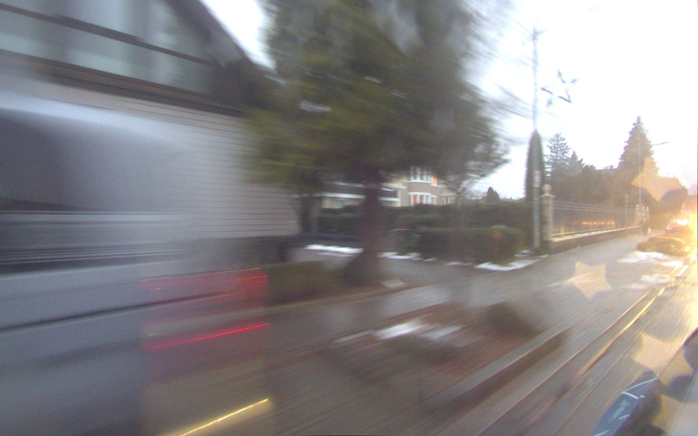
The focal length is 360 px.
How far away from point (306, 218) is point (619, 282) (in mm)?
14740

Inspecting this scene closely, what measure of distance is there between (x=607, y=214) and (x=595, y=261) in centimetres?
1371

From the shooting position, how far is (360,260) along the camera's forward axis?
677 centimetres

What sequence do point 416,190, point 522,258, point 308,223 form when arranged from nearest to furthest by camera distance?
point 522,258 < point 308,223 < point 416,190

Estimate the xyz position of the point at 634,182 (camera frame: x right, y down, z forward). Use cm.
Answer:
(3763, -393, 4677)

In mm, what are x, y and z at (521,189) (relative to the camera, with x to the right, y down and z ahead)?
(6924, -917, 14133)

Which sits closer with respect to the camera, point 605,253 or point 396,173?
point 396,173

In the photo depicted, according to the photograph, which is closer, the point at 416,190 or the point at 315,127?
the point at 315,127

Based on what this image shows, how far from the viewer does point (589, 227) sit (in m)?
18.9

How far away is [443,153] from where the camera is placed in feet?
17.7

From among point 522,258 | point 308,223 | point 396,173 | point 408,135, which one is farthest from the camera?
point 308,223

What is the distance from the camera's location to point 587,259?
11.9m

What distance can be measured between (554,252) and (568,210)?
10.7 ft

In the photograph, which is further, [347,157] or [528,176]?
[528,176]

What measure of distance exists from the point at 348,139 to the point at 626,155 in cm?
6520

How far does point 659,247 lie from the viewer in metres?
14.6

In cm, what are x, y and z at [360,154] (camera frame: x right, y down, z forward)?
(24, -84, 527)

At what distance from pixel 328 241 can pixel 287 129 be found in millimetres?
10644

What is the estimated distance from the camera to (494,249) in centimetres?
1015

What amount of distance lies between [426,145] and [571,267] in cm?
751

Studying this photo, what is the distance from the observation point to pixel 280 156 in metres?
5.38

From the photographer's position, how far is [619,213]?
26.0 m

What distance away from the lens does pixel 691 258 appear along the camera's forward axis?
1284 centimetres
